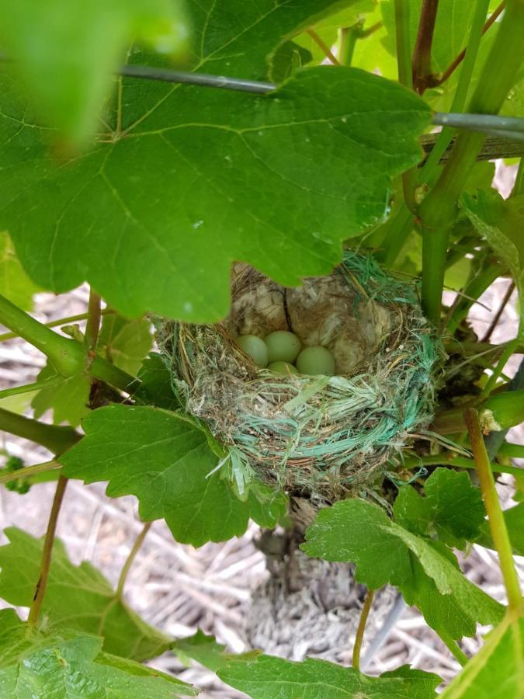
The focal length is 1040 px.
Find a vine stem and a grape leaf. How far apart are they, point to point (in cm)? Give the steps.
Vine stem: at (47, 551), depth: about 42.1 cm
Grape leaf: at (160, 471), depth: about 40.9 cm
Gap across the image: about 5.8 cm
Depth gap = 42.1 - 40.9 = 1.2 cm
Straight-line distance = sqrt(gap across the image^2 + depth gap^2) = sqrt(5.8^2 + 1.2^2) = 5.9 cm
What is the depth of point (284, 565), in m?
0.59
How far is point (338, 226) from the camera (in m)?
0.32
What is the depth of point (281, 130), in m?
0.32
